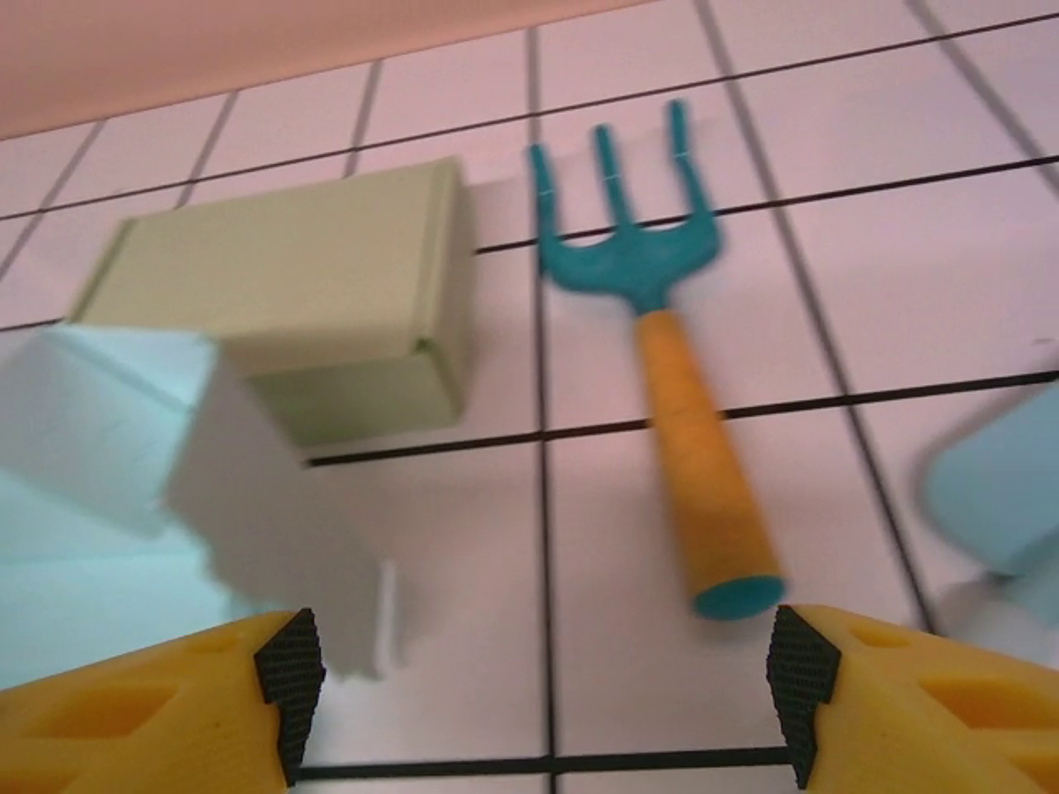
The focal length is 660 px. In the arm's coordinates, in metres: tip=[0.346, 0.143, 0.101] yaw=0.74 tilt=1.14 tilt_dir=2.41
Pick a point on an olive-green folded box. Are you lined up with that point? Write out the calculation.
Olive-green folded box: pixel (313, 298)
Where the gripper would land if it went straight down: (616, 760)
Gap right in the image ≈ -0.088 m
Gap up in the image ≈ 0.140 m
Image right, in the arm's axes = (cos(yaw), sin(yaw)) = (cos(0.74), sin(0.74)) = (0.738, 0.674)
Image up, in the arm's axes = (-sin(yaw), cos(yaw)) = (-0.674, 0.738)
Move = gap right × image right + gap up × image up = -0.088 × (0.738, 0.674) + 0.140 × (-0.674, 0.738) = (-0.159, 0.044) m
Goal = tip + move = (0.346, 0.143) + (-0.159, 0.044) = (0.187, 0.187) m
Length of the move = √((-0.159)² + 0.044²) = 0.165 m
Lined up (within 0.02 m)? 0.165 ≥ 0.02, so no
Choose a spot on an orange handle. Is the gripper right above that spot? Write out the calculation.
Orange handle: pixel (679, 414)
Where the gripper would land if it went straight down: (616, 760)
Gap right in the image ≈ 0.029 m
Gap up in the image ≈ 0.088 m
Image right, in the arm's axes = (cos(yaw), sin(yaw)) = (cos(0.74), sin(0.74)) = (0.738, 0.674)
Image up, in the arm's axes = (-sin(yaw), cos(yaw)) = (-0.674, 0.738)
Move = gap right × image right + gap up × image up = 0.029 × (0.738, 0.674) + 0.088 × (-0.674, 0.738) = (-0.038, 0.084) m
Goal = tip + move = (0.346, 0.143) + (-0.038, 0.084) = (0.308, 0.227) m
Length of the move = √((-0.038)² + 0.084²) = 0.092 m
Lined up (within 0.02 m)? 0.092 ≥ 0.02, so no
